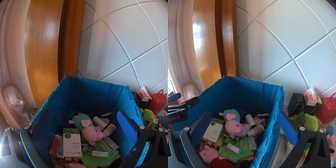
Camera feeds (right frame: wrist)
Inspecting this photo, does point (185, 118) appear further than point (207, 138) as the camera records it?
No

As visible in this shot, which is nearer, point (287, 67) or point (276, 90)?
point (276, 90)

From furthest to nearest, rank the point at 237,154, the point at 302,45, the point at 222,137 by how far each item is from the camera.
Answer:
the point at 302,45 > the point at 222,137 > the point at 237,154

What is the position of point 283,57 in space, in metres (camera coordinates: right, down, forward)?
(0.245, -0.206, 0.565)

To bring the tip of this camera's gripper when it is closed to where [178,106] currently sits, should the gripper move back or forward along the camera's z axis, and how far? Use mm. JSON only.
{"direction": "back", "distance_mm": 21}

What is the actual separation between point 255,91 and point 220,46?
1.451 feet

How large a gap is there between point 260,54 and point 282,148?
718mm

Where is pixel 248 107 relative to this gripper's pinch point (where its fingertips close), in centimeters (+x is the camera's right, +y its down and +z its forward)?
(-1.5, 14.1, 49.2)

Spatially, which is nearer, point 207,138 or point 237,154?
point 237,154

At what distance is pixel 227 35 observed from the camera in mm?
494

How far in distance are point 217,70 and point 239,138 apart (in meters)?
0.538

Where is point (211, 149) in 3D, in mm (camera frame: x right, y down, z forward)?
(-202, 337, 263)

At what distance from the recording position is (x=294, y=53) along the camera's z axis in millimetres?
516

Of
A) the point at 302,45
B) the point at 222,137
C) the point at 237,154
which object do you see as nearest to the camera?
the point at 237,154

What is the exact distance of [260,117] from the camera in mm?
557

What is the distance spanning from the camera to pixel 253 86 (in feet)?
1.753

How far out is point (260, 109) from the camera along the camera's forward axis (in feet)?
1.949

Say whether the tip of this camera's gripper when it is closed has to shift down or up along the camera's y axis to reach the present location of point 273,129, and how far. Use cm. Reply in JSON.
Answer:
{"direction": "down", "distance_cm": 10.6}

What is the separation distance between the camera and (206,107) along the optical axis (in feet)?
1.224

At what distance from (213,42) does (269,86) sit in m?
0.523

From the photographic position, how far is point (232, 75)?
2.148 feet

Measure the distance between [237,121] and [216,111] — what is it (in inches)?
6.19

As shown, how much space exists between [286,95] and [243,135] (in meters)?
0.526

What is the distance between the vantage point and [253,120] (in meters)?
0.476

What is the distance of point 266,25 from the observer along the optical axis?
18.73 inches

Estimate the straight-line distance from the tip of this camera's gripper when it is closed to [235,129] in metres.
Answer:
0.306

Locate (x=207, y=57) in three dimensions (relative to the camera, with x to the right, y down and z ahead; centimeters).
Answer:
(-37.2, -23.4, 57.7)
